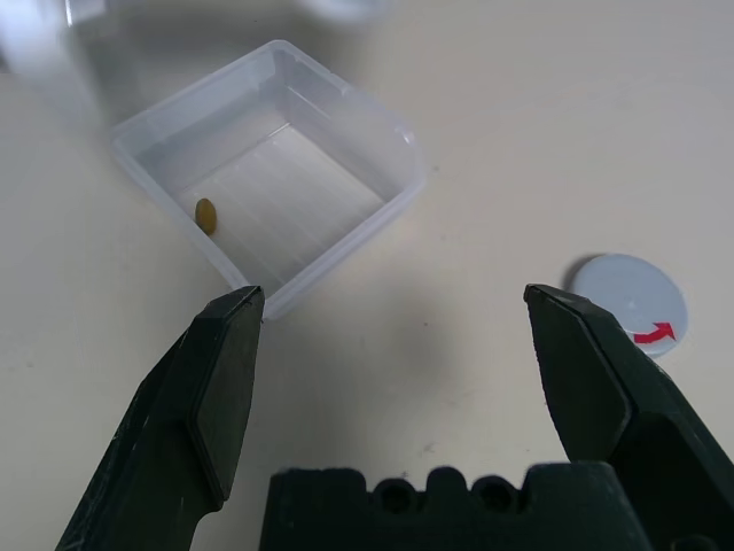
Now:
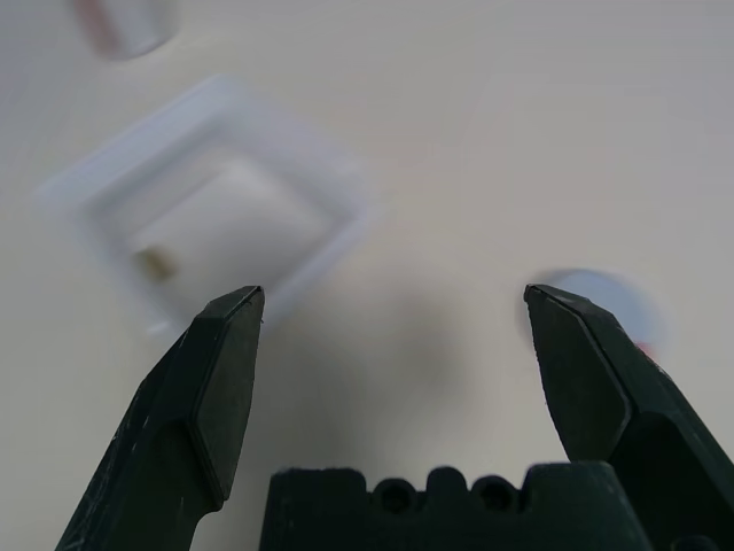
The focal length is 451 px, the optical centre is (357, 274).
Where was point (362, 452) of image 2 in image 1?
[401, 422]
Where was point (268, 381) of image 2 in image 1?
[313, 346]
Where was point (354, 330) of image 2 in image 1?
[399, 304]
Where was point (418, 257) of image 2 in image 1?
[465, 240]
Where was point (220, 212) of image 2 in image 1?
[271, 176]
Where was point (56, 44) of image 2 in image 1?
out of view
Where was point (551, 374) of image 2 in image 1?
on the gripper
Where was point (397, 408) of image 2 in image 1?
[437, 383]
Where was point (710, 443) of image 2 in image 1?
on the gripper
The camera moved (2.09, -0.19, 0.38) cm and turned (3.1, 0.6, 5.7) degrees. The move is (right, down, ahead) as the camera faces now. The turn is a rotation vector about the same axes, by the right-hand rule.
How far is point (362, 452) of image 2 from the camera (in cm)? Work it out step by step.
In image 1: (401, 422)
Lens distortion: small
Without the rotation = (401, 422) rotated by (-3.1, -0.6, -5.7) degrees = (413, 444)
Parallax in x = 413 - 362 = 51 px
Pixels from centre = 413 - 357 = 56 px
Depth = (focal length * move right - pixels from centre * move ahead) / parallax = (451 * 2.09 - 56 * 0.38) / 51 = (942.59 - 21.28) / 51 = 921.31 / 51 = 18.1 cm
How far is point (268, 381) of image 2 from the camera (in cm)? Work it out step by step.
In image 1: (313, 346)
Lens distortion: small
Without the rotation = (313, 346) rotated by (-3.1, -0.6, -5.7) degrees = (316, 376)
Parallax in x = 316 - 268 = 48 px
Pixels from centre = 316 - 357 = -41 px
Depth = (focal length * move right - pixels from centre * move ahead) / parallax = (451 * 2.09 - (-41) * 0.38) / 48 = (942.59 - (-15.58)) / 48 = 958.17 / 48 = 20.0 cm
